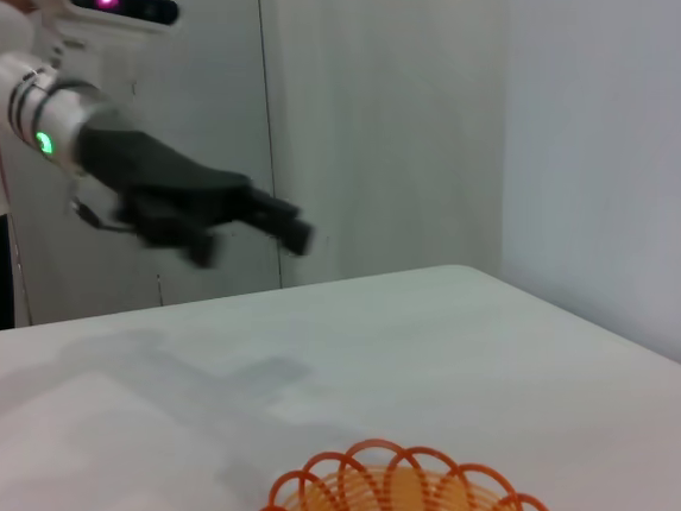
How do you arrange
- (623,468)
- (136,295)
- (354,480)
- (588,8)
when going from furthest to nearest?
(136,295)
(588,8)
(623,468)
(354,480)

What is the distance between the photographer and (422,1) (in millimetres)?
1038

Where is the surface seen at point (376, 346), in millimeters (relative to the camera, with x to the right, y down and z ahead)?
(33, 85, 671)

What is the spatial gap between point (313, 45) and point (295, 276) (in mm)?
590

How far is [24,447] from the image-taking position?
20.02 inches

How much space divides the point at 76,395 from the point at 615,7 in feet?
1.903

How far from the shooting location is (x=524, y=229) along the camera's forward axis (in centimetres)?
83.3

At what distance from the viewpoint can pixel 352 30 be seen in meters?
1.287

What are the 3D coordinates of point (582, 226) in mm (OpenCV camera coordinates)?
(248, -30, 742)

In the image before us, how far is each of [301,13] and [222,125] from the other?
412 millimetres

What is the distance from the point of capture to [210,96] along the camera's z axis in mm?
1804

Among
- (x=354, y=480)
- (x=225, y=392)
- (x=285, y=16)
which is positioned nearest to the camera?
(x=354, y=480)

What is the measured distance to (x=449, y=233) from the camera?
3.396ft

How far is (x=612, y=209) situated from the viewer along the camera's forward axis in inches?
27.54

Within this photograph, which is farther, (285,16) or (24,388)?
(285,16)

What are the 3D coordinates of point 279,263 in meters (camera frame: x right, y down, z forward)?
(-0.167, 0.021, 1.973)

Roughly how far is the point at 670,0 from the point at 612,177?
164mm

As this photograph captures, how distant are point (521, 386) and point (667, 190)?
22.0 centimetres

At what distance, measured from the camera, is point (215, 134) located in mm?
1834

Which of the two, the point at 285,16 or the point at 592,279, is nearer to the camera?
the point at 592,279

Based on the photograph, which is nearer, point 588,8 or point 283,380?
point 283,380

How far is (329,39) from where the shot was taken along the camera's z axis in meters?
1.391

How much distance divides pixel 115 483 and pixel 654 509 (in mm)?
332
